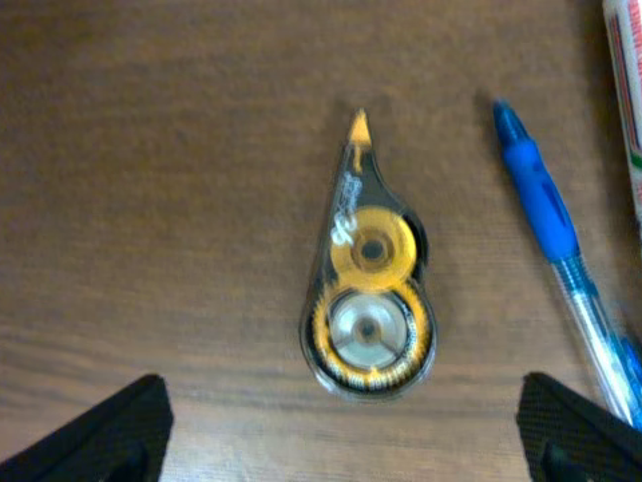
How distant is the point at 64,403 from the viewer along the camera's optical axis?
189mm

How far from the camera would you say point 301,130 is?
0.553 feet

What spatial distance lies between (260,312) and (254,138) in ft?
0.223

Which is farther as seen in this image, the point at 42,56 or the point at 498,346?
the point at 42,56

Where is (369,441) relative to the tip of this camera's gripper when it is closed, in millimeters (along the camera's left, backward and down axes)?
(-13, -65, 40)

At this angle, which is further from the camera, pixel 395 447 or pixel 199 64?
pixel 199 64

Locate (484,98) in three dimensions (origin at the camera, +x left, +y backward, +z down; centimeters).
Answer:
(-5.9, -15.3, -5.2)

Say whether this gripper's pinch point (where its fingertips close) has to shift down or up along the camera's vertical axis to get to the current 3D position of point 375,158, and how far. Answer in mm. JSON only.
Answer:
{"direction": "up", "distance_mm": 64}

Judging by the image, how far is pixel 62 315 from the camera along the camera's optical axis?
0.625 feet

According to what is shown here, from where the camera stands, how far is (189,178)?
17.8cm

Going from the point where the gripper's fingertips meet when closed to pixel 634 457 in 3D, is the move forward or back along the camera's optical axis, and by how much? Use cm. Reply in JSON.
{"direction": "back", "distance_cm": 3.8}

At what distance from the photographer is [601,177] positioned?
143 mm

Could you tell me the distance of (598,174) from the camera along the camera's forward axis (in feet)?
0.471

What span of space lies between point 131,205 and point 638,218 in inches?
7.38

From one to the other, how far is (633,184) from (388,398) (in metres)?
0.110

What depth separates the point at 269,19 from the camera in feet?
0.566

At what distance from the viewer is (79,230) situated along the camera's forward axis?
19.0 centimetres

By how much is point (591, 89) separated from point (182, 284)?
16.9cm

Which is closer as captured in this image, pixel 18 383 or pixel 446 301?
pixel 446 301

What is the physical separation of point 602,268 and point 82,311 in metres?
0.203

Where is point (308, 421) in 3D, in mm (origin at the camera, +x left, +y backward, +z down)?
(5, -165, 68)

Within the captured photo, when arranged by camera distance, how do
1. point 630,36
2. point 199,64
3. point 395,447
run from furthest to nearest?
point 199,64 → point 395,447 → point 630,36

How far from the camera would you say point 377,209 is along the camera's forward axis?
5.80 inches

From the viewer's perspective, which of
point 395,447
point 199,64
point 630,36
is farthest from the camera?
point 199,64

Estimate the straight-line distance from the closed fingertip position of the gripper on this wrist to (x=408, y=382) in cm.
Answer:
6.3

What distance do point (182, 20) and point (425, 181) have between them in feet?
0.392

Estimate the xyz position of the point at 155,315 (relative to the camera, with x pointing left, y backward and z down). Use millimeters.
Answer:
(67, -181, 30)
